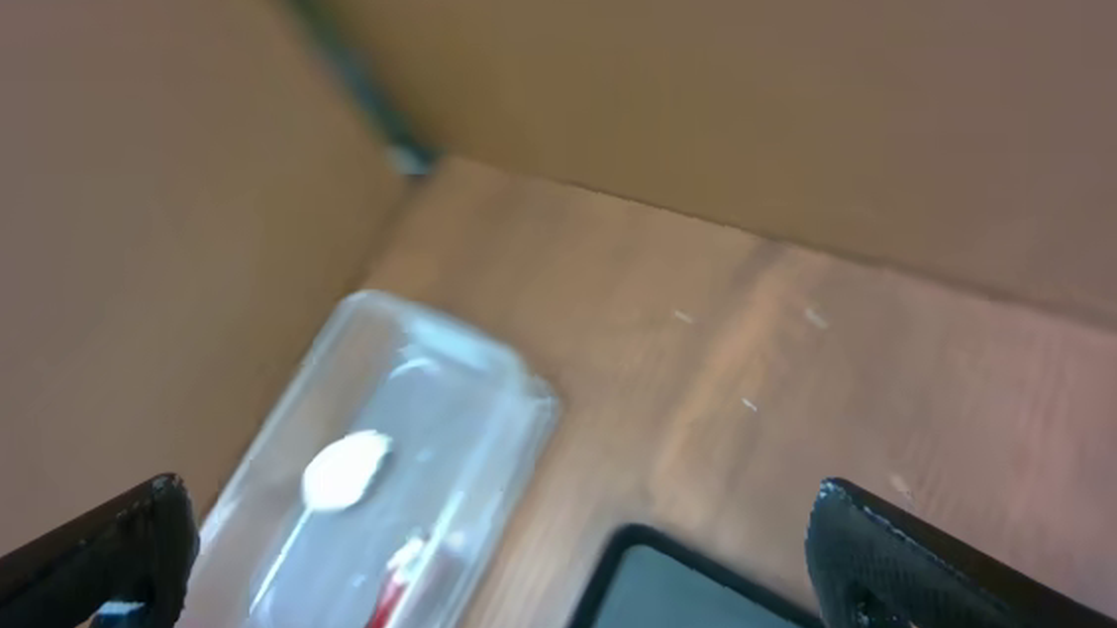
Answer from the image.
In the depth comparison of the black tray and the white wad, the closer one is the black tray.
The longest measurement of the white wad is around 9.1 cm.
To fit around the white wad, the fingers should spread 5.5 cm.
